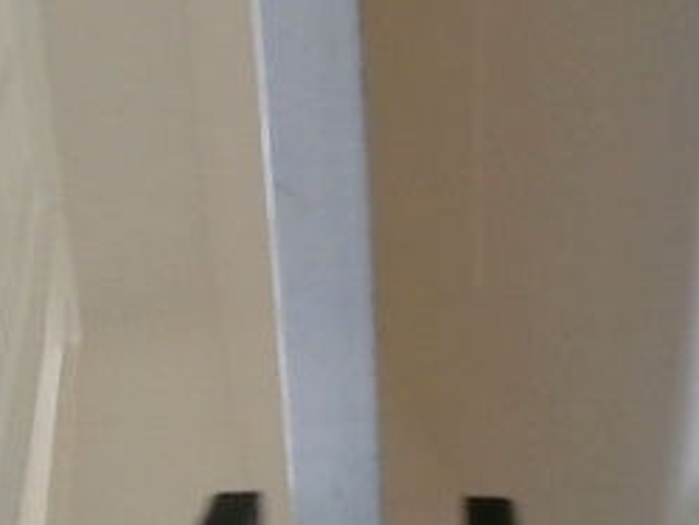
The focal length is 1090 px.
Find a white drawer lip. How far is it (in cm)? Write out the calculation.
Position in the image: (315, 203)
Edge pixels: (264, 176), (365, 169)
Apparent size = sqrt((365 - 264)^2 + (176 - 169)^2) = 101 px
True size: about 1.0 cm
Distance = focal length * true size / apparent size = 1090 * 1.0 / 101 = 10.8 cm
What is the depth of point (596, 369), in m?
0.234
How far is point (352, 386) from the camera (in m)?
0.122
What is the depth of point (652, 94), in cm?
19.4
